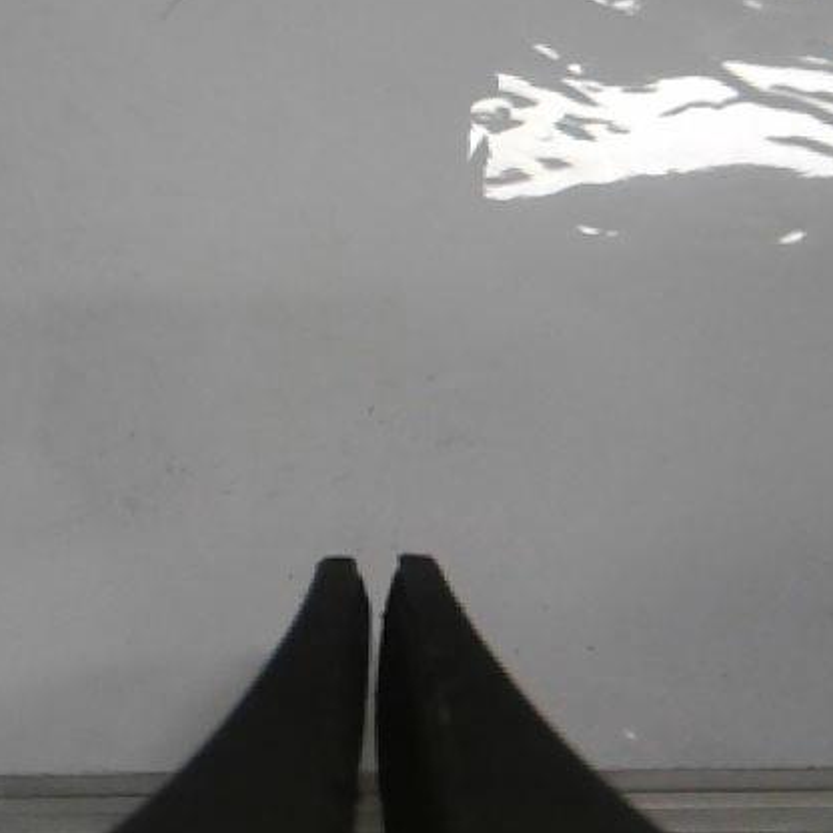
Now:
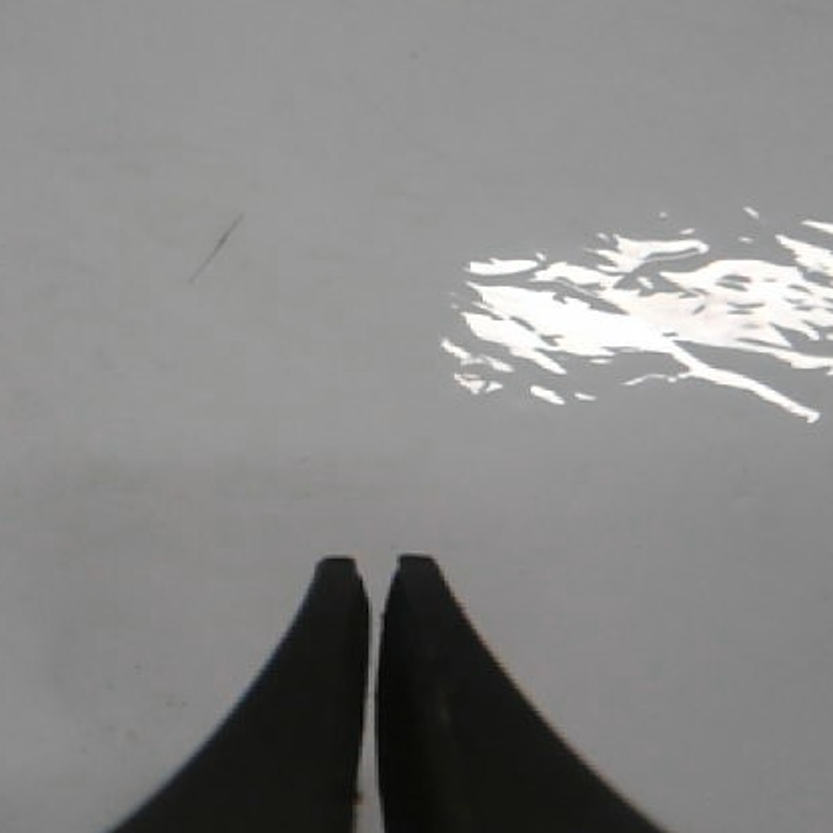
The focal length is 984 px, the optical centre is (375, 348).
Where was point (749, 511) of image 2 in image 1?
[803, 249]
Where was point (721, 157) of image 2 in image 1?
out of view
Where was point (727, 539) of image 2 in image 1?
[777, 280]
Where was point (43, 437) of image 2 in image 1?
[12, 198]
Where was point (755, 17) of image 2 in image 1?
out of view
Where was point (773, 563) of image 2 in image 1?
[829, 304]
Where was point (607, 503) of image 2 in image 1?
[642, 247]
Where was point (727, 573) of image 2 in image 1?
[776, 317]
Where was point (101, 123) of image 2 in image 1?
out of view
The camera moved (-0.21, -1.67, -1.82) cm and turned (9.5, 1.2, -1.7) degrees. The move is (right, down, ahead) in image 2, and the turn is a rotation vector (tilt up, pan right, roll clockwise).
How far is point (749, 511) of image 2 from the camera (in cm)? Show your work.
Same point in image 1: (803, 249)
Lens distortion: small
With the camera's turn undone = (803, 249) rotated by (-9.5, -1.2, 1.7) degrees = (778, 425)
Shift in y = 425 - 511 = -86 px
Pixels from centre = 425 - 348 = 77 px
Depth = (focal length · move down - pixels from centre · move ahead) / shift = (984 · (-1.67) - 77 · (-1.82)) / (-86) = (-1643.28 - (-140.14)) / (-86) = -1503.14 / (-86) = 17.5 cm
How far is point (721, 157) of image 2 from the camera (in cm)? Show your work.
Same point in image 1: out of view, so can't triangulate
Depth by eye ≈ 20.0 cm
